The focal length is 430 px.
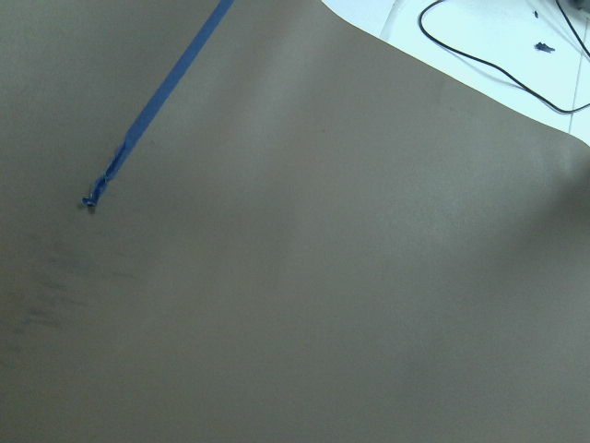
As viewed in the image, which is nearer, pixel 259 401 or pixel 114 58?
pixel 259 401

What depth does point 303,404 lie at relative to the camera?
0.894 ft

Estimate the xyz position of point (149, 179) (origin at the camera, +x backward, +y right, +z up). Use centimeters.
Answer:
(-29.9, -10.1, 3.1)

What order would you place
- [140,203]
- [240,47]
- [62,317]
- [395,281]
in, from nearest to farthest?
[62,317]
[140,203]
[395,281]
[240,47]

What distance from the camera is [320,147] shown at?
13.32 inches

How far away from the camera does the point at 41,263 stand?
10.46 inches

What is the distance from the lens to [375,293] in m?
0.308

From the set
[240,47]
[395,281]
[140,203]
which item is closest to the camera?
[140,203]

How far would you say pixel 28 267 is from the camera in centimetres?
26.3

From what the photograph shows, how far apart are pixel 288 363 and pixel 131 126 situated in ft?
0.651

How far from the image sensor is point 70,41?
320mm

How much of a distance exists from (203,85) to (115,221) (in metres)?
0.126

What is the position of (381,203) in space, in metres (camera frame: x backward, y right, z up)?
(-0.334, 0.067, 0.016)

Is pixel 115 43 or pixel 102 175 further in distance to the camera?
pixel 115 43

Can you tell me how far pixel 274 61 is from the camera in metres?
0.355

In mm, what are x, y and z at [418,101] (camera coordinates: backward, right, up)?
(-376, 108, 108)

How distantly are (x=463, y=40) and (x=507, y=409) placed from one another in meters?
0.452

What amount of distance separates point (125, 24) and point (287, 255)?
22.2cm

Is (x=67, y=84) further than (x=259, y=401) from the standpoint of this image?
Yes

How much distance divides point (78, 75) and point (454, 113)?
12.07 inches

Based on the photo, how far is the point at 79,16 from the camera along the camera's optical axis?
329mm

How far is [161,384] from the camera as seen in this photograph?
0.258m

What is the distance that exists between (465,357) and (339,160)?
0.173 meters
